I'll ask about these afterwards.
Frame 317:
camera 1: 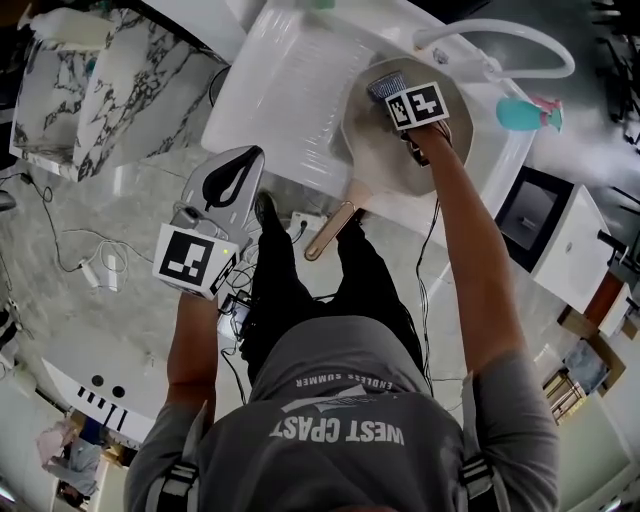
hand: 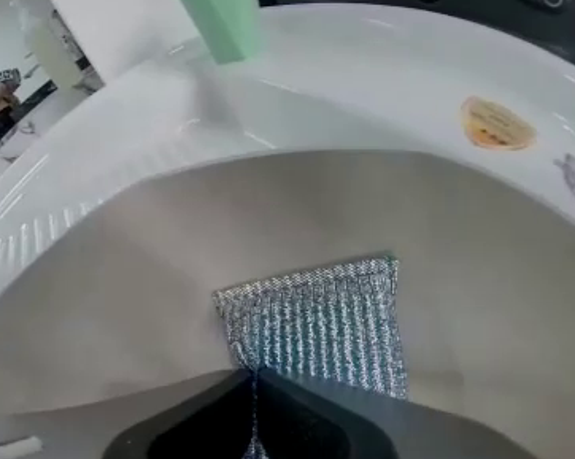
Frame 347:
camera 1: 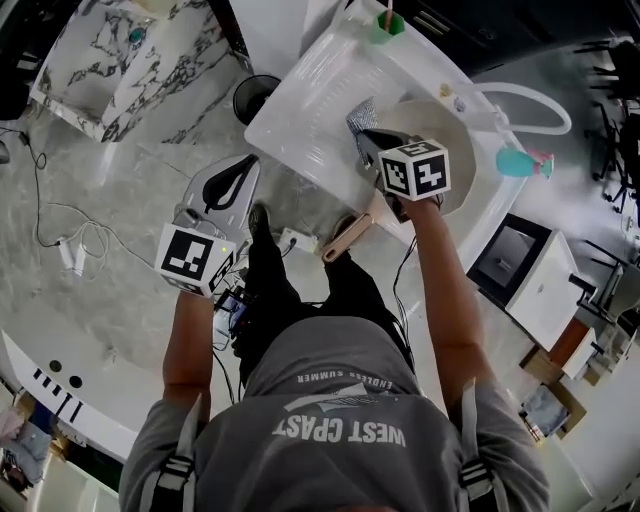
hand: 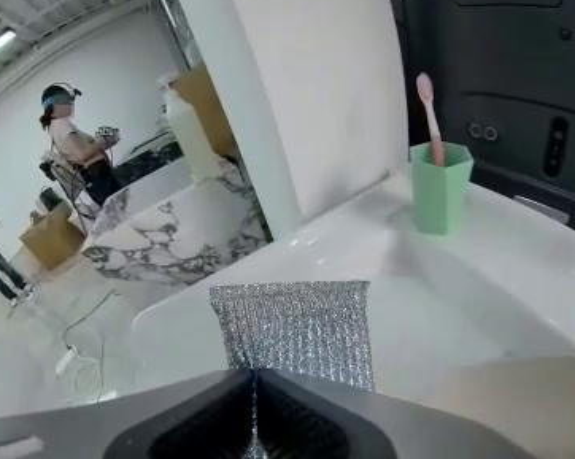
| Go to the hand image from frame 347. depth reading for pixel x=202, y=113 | 124.0 cm |
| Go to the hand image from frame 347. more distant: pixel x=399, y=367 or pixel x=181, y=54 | Pixel x=181, y=54 |
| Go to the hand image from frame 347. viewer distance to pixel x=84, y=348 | 121.6 cm |
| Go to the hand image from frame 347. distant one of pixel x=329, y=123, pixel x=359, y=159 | Pixel x=359, y=159 |
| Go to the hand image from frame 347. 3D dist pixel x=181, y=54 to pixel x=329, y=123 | 205.5 cm |
